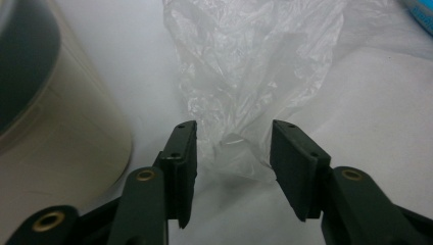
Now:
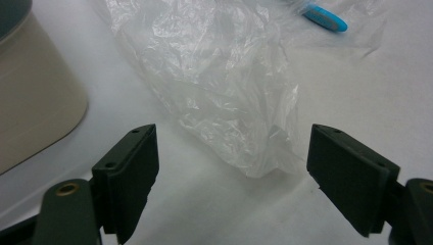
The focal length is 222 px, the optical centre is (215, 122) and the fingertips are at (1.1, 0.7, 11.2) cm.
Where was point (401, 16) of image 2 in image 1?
out of view
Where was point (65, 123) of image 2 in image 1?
[116, 167]
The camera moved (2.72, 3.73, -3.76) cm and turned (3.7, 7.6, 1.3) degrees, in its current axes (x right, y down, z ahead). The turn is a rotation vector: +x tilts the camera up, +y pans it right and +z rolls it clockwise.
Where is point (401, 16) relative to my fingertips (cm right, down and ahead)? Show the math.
Same point in image 1: out of view, so can't triangulate
Depth by eye ≈ 21.4 cm
Right of the camera ≈ 18.2 cm
Down from the camera ≈ -10.3 cm
From the fingertips = (right, down, depth) − fingertips = (18.2, -10.3, 21.4) − (1.1, 0.7, 11.2) = (17.1, -11.0, 10.2) cm
Between the fingers? no
